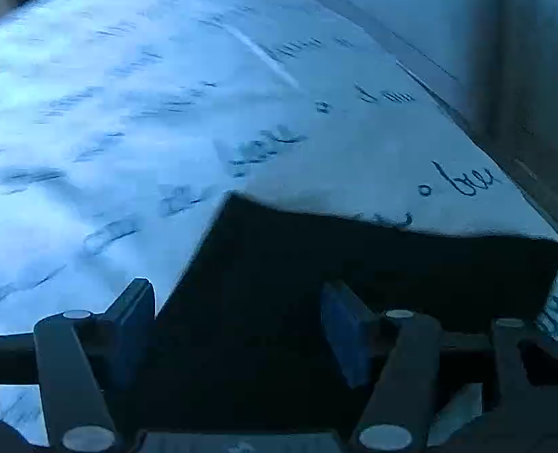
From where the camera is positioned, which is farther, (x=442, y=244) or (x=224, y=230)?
(x=224, y=230)

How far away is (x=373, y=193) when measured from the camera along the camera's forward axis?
0.668ft

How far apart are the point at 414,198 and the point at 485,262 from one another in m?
0.048

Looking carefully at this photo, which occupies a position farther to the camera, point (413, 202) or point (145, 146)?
point (145, 146)

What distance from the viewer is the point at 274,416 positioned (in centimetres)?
14.6

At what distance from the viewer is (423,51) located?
0.840 meters

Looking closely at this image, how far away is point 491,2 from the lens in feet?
1.910

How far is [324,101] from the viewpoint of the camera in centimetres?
24.4

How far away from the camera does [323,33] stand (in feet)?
0.936

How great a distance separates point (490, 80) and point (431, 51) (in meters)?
0.158

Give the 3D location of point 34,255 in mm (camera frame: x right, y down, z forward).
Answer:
(-123, 17, 235)

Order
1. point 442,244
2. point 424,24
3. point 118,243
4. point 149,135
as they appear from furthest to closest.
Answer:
point 424,24 > point 149,135 > point 118,243 > point 442,244

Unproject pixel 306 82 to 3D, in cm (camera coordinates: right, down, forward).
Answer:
(1.5, -7.4, 25.5)

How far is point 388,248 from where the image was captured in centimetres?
17.0

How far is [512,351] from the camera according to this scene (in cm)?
8.1

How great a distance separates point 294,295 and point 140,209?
102 mm

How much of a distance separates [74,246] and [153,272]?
5.1 cm

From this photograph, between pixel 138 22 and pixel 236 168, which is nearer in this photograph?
pixel 236 168

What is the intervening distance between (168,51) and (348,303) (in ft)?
0.841

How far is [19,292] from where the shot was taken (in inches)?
8.74

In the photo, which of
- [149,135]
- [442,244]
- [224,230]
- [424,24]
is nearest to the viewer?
[442,244]

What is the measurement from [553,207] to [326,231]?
0.635 metres

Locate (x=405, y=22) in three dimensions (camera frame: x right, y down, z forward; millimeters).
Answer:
(234, -362, 845)
